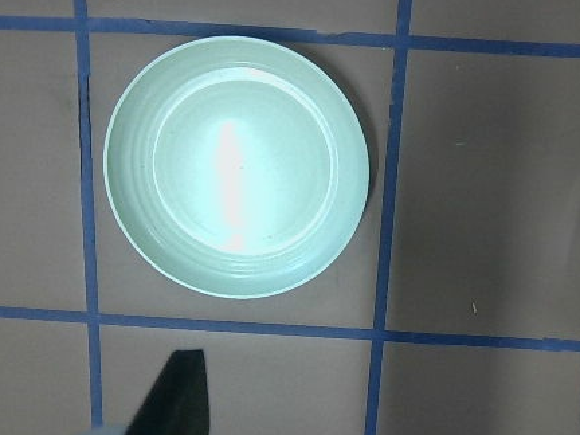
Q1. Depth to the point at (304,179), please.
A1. 19.1 in.

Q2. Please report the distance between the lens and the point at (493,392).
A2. 19.8 in.

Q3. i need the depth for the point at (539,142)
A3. 18.2 in.

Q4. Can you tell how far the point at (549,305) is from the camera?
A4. 19.1 in.

